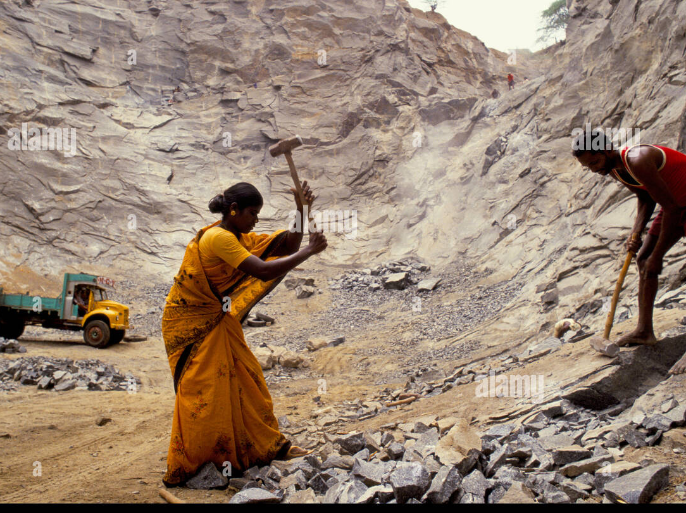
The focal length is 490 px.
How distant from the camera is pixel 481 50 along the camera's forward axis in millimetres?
26648

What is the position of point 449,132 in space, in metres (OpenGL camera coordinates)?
(4.20, 4.90, -19.39)

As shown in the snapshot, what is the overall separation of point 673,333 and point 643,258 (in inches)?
22.1

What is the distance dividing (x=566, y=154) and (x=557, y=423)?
10839mm

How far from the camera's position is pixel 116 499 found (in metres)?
2.52

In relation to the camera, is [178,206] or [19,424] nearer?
[19,424]

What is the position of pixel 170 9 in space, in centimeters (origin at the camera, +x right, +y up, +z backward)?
(-840, 1203, -2321)

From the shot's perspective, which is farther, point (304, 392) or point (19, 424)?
point (304, 392)

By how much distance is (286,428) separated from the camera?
434 centimetres

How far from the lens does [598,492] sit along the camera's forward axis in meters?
2.01

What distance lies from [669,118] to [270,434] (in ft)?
25.3

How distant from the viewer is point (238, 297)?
3116 millimetres

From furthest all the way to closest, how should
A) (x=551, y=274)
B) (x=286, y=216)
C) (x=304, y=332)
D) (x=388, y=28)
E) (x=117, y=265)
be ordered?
(x=388, y=28)
(x=286, y=216)
(x=117, y=265)
(x=304, y=332)
(x=551, y=274)

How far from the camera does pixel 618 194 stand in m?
8.24

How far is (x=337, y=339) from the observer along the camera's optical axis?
9.76m

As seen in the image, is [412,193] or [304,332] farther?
[412,193]

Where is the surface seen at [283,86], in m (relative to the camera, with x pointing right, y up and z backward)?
(-2.73, 7.74, -21.96)

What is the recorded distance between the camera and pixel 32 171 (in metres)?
16.1

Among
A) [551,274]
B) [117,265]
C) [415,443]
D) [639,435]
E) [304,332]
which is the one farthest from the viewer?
[117,265]

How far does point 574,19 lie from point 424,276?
8015 millimetres

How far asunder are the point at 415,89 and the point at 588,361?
64.1 feet

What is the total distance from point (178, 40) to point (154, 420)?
22.1m

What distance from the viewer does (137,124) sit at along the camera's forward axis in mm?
19749
